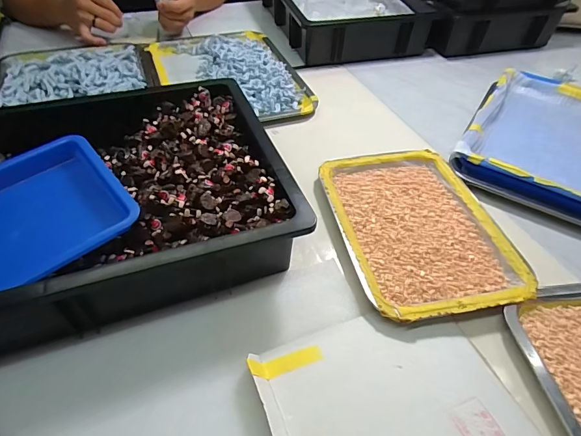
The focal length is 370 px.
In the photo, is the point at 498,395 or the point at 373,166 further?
the point at 373,166

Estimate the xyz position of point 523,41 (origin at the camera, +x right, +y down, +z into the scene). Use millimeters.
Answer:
(528, -399, 849)

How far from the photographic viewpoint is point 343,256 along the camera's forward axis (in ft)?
1.40

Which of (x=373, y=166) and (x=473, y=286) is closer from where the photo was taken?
(x=473, y=286)

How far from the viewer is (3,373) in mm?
327

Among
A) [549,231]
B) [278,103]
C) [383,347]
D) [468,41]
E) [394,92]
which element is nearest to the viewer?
[383,347]

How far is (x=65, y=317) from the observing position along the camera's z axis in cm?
32.3

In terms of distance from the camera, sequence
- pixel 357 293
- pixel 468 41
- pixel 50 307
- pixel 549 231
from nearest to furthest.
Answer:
pixel 50 307 → pixel 357 293 → pixel 549 231 → pixel 468 41

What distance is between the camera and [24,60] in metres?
0.74

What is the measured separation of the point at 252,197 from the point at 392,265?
175 millimetres

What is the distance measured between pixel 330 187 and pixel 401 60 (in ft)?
1.54

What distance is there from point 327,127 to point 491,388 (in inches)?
17.79

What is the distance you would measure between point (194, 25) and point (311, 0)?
29.7 cm

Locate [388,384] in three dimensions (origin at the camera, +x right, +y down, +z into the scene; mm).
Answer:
(88, 149, 334)

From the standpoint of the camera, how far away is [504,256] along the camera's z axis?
42.9cm

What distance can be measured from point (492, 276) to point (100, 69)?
2.435 feet

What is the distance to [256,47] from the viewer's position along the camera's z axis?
2.647 ft

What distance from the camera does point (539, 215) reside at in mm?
512

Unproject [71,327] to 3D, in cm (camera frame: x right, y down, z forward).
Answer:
(-19.6, 9.7, 33.3)

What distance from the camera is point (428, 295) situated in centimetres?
39.9

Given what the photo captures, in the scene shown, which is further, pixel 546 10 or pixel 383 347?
pixel 546 10

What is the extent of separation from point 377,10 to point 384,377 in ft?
2.87

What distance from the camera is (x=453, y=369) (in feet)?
1.15
